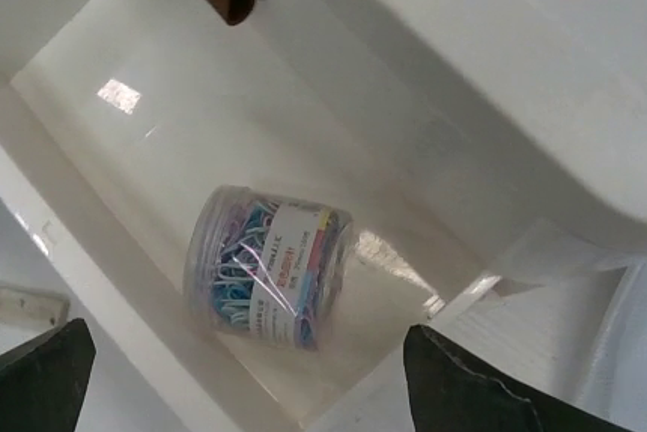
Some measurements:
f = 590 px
Q1. Tell me which way, left or right, the TCP should go for the open drawer at pixel (98, 256).
A1. Left

Q2. What distance along the pointing axis separates the jaws from the open drawer at pixel (98, 256)? Roughly is fine.
A2. Roughly 65 mm

